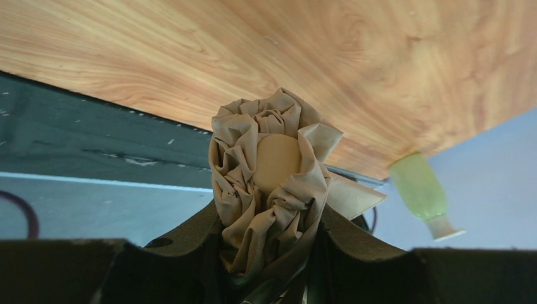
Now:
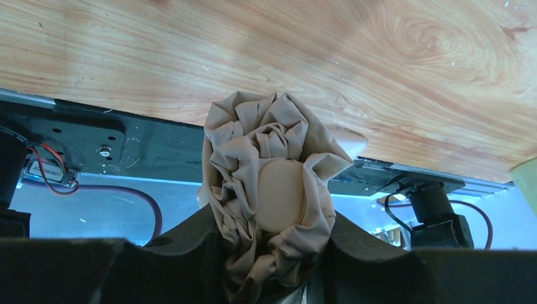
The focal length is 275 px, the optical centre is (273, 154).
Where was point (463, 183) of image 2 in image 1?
[355, 179]
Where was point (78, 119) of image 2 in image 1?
moved
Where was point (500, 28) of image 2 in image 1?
[404, 34]
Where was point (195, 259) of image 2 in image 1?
on the gripper
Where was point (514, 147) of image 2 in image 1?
[393, 146]
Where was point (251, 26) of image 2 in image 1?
out of view
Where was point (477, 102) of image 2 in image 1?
[377, 102]
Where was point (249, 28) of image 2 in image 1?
out of view
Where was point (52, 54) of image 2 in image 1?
out of view
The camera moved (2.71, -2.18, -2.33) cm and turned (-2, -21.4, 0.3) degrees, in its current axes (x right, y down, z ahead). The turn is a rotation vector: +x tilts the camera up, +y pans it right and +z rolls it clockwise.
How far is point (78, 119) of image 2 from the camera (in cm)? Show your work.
In image 1: it moved, so can't triangulate
Depth: about 22.8 cm
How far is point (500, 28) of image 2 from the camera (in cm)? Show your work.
In image 1: (404, 34)
Lens distortion: small
Corrected for the turn = (404, 34) rotated by (2, 21.4, -0.3) degrees = (571, -20)
Disparity in x = 571 - 500 = 71 px
Pixels from centre = 571 - 273 = 298 px
Depth = (focal length * move right - pixels from centre * move ahead) / disparity = (275 * 2.71 - 298 * (-2.33)) / 71 = (745.25 - (-694.34)) / 71 = 1439.59 / 71 = 20.3 cm
